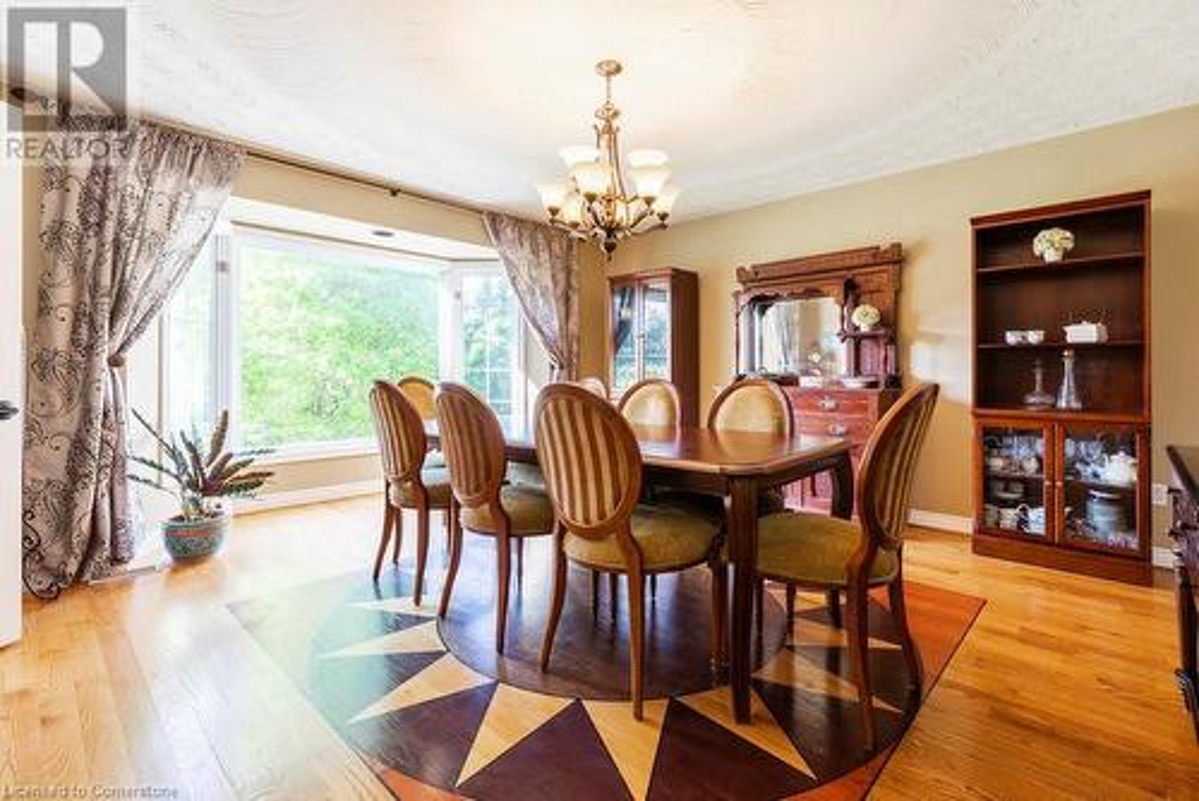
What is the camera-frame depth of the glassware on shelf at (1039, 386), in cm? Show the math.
Edge pixels: (1041, 360), (1028, 407)
True span across the line of sight ≈ 27.8 cm
Apparent span = sqrt((1041 - 1028)^2 + (407 - 360)^2) = 49 px
Focal length ≈ 560 px
Distance from the camera = focal length * true span / apparent span = 560 * 27.8 / 49 = 317.7 cm
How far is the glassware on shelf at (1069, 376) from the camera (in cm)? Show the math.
Edge pixels: (1073, 350), (1067, 410)
True span across the line of sight ≈ 32.8 cm
Apparent span = sqrt((1073 - 1067)^2 + (410 - 350)^2) = 60 px
Distance from the camera = focal length * true span / apparent span = 560 * 32.8 / 60 = 306.1 cm
